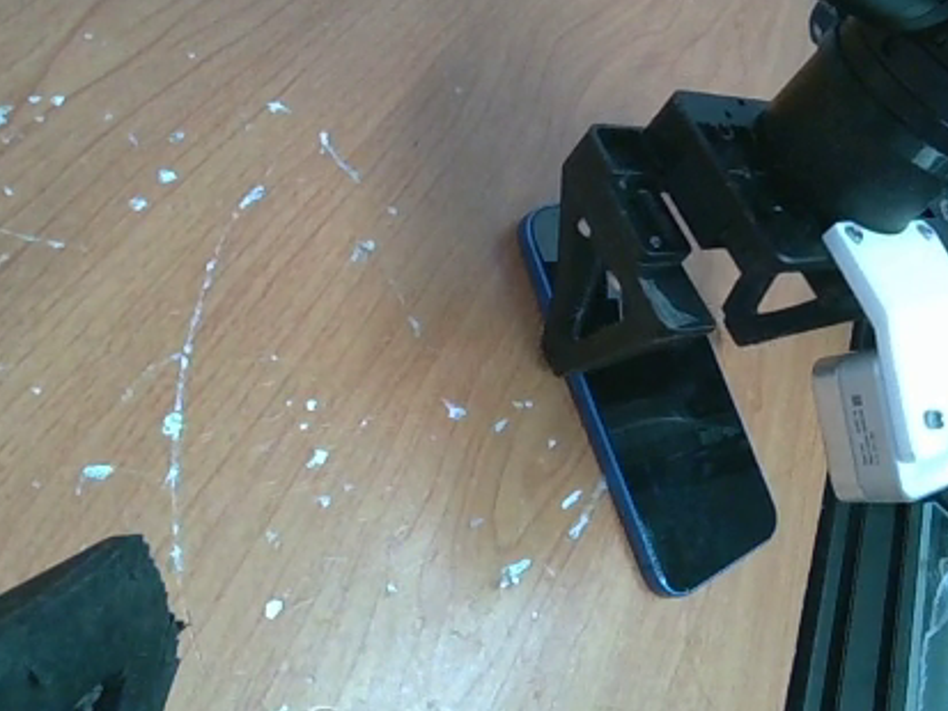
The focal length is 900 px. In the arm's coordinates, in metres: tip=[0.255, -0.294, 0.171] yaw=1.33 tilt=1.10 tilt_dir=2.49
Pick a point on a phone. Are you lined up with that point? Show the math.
Phone: at (662, 420)
Spot straight below the gripper: (160, 693)
Gap right in the image ~ 0.154 m
Gap up in the image ~ 0.101 m
Image right, in the arm's axes = (cos(yaw), sin(yaw)) = (cos(1.33), sin(1.33)) = (0.238, 0.971)
Image up, in the arm's axes = (-sin(yaw), cos(yaw)) = (-0.971, 0.238)
Move = gap right * image right + gap up * image up = 0.154 * (0.238, 0.971) + 0.101 * (-0.971, 0.238) = (-0.061, 0.174) m
New position = tip + move = (0.255, -0.294) + (-0.061, 0.174) = (0.194, -0.120) m
Distance to move = sqrt((-0.061)**2 + 0.174**2) = 0.184 m
Lined up (within 0.02 m)? 0.184 >= 0.02, so no
